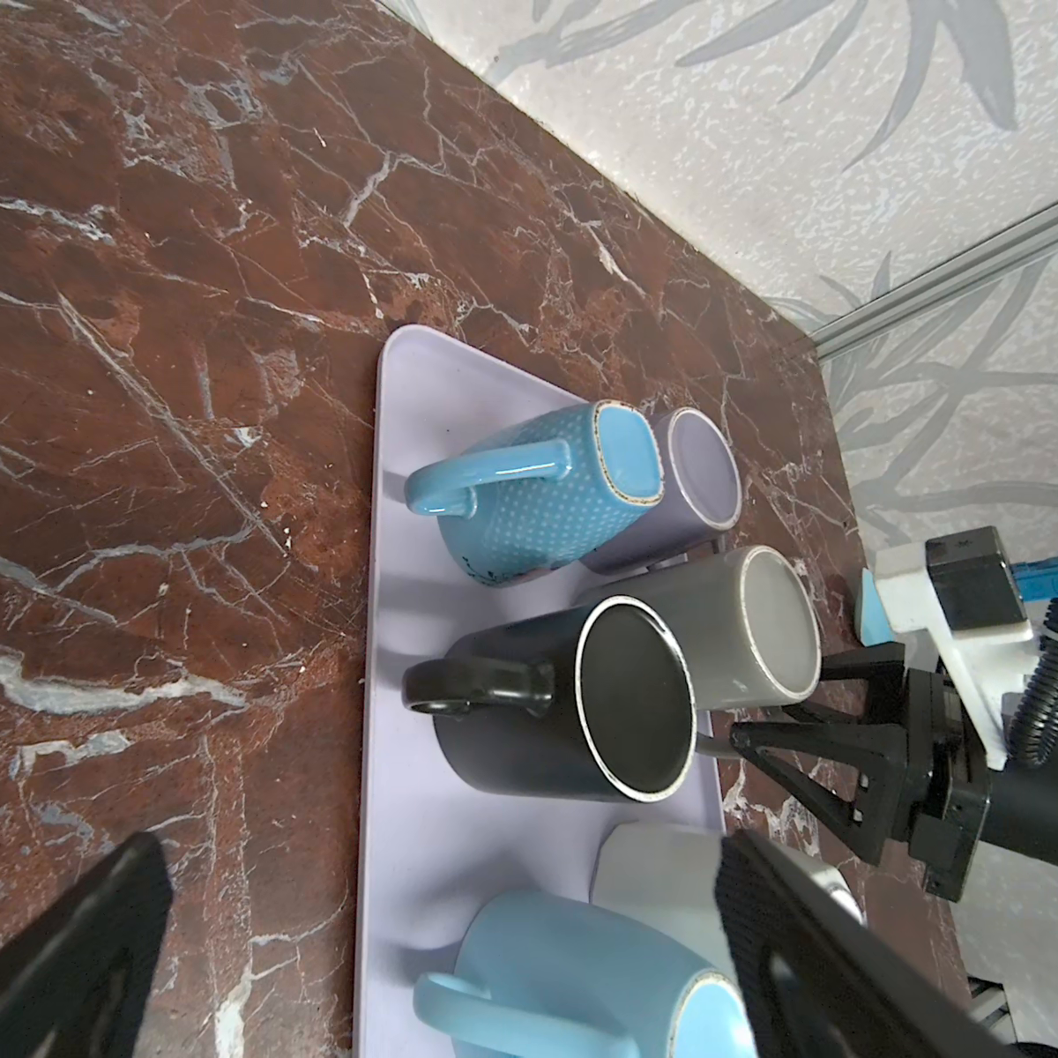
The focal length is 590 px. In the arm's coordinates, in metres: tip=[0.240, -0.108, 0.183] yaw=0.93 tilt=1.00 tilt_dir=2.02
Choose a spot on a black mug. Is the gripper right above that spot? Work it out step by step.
Black mug: pixel (555, 699)
Going straight down, the gripper lands at: (166, 820)
Gap right in the image ≈ 0.117 m
Gap up in the image ≈ 0.039 m
Image right, in the arm's axes = (cos(yaw), sin(yaw)) = (cos(0.93), sin(0.93)) = (0.598, 0.802)
Image up, in the arm's axes = (-sin(yaw), cos(yaw)) = (-0.802, 0.598)
Move = gap right * image right + gap up * image up = 0.117 * (0.598, 0.802) + 0.039 * (-0.802, 0.598) = (0.039, 0.117) m
New position = tip + move = (0.240, -0.108) + (0.039, 0.117) = (0.279, 0.009) m
Length of the move = sqrt(0.039^2 + 0.117^2) = 0.123 m
Lined up (within 0.02 m)? 0.123 >= 0.02, so no
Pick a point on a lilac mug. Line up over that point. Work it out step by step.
Lilac mug: pixel (696, 512)
Going straight down, the gripper lands at: (166, 820)
Gap right in the image ≈ 0.243 m
Gap up in the image ≈ 0.145 m
Image right, in the arm's axes = (cos(yaw), sin(yaw)) = (cos(0.93), sin(0.93)) = (0.598, 0.802)
Image up, in the arm's axes = (-sin(yaw), cos(yaw)) = (-0.802, 0.598)
Move = gap right * image right + gap up * image up = 0.243 * (0.598, 0.802) + 0.145 * (-0.802, 0.598) = (0.029, 0.282) m
New position = tip + move = (0.240, -0.108) + (0.029, 0.282) = (0.269, 0.174) m
Length of the move = sqrt(0.029^2 + 0.282^2) = 0.283 m
Lined up to begin with (within 0.02 m)? 0.283 >= 0.02, so no
